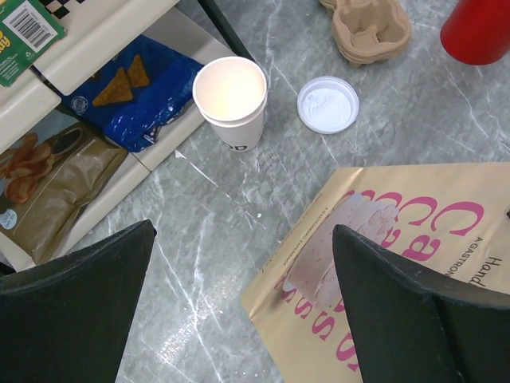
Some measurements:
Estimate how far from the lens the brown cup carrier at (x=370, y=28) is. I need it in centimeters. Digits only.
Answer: 49.9
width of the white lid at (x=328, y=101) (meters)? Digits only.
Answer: 0.093
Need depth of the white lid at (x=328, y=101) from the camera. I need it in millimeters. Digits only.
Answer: 484
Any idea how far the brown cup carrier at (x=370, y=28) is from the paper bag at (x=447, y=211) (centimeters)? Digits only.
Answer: 40.9
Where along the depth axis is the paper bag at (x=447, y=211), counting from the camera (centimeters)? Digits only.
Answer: 20.6
